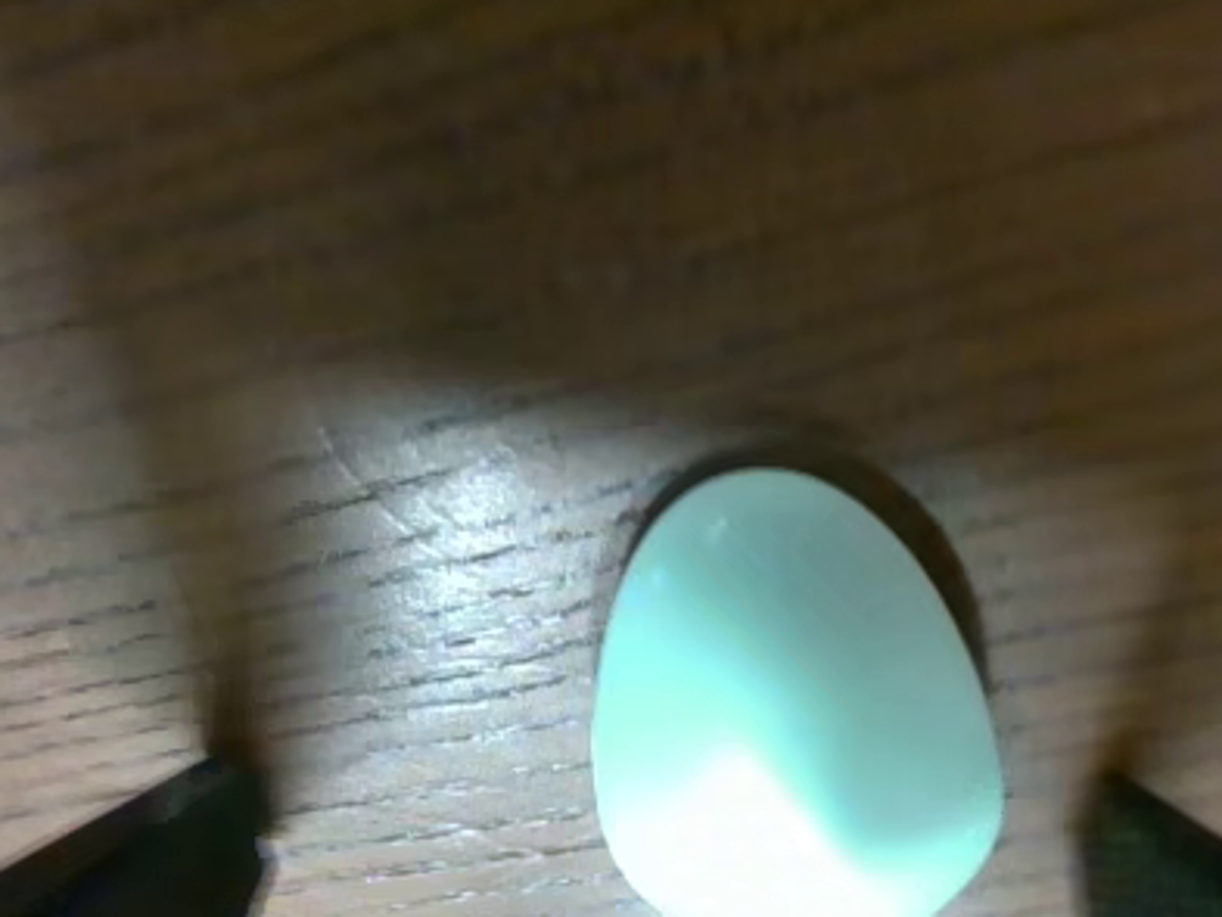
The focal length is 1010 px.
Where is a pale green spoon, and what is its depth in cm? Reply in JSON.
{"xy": [794, 741], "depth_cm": 7.5}
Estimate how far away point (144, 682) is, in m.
0.09
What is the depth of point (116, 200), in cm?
6.7
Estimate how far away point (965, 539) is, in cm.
8.0
